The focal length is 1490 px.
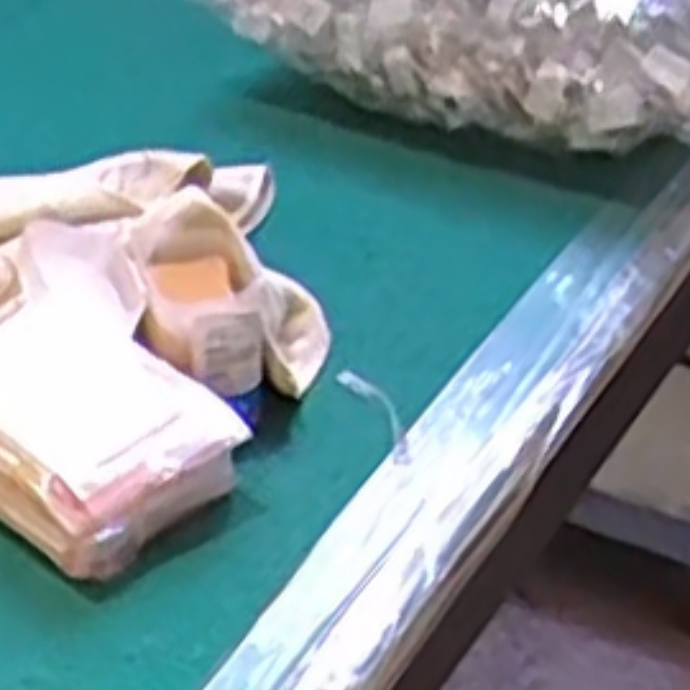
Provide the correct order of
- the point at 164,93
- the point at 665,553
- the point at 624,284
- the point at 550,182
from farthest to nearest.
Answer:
the point at 665,553, the point at 164,93, the point at 550,182, the point at 624,284

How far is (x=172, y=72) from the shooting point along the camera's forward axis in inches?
38.16

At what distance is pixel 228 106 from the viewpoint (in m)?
0.911

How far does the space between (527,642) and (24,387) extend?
0.838 metres

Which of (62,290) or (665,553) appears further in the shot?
(665,553)

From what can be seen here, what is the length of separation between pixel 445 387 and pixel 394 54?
0.246 m

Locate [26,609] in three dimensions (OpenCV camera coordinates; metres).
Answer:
(-0.118, 0.098, 0.546)

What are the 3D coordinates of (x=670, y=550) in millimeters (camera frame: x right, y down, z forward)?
(287, 182, 1316)

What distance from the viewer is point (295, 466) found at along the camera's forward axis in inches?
24.12

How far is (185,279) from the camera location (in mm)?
627

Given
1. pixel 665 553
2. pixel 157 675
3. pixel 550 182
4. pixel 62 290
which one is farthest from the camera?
pixel 665 553

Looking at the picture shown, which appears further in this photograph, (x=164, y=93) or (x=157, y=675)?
(x=164, y=93)

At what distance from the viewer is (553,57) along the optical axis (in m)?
0.788

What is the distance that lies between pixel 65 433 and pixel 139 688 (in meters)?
0.106

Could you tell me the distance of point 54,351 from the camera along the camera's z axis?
60.1 cm

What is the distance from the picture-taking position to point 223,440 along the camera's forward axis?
0.574m

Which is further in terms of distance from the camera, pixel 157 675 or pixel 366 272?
pixel 366 272

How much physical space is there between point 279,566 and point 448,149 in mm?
331

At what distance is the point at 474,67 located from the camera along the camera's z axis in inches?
31.91

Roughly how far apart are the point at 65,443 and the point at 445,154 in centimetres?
34.1

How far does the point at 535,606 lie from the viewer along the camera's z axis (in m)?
1.342

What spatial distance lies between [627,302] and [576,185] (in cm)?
11.0

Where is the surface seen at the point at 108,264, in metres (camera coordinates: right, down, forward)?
(-0.101, -0.034, 0.636)
